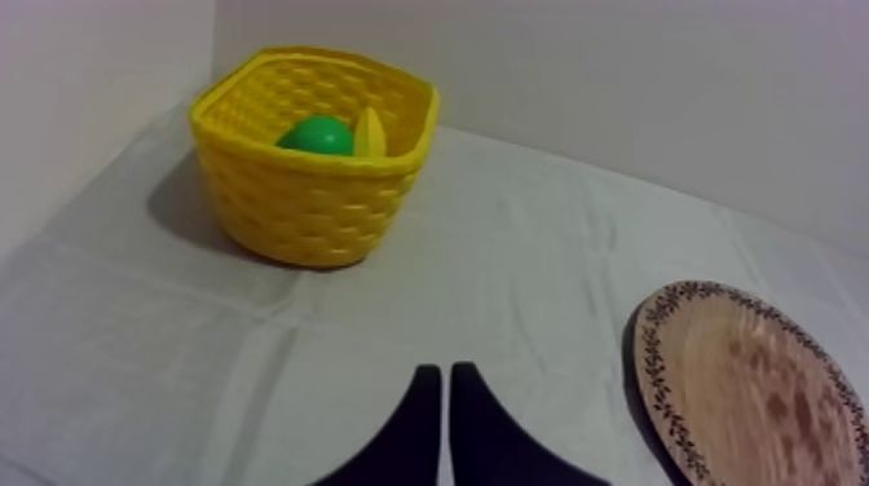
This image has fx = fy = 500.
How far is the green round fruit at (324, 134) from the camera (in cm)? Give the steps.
Physical size ≈ 5.9 cm
Edge pixels: (288, 131), (353, 137)
Apparent size = √((353 − 288)² + (137 − 131)²) = 65 px
Distance from the camera = focal length × physical size ÷ apparent size = 500 × 5.9 ÷ 65 = 45.4 cm
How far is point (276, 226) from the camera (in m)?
0.351
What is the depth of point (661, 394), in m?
0.334
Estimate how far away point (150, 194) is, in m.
0.430
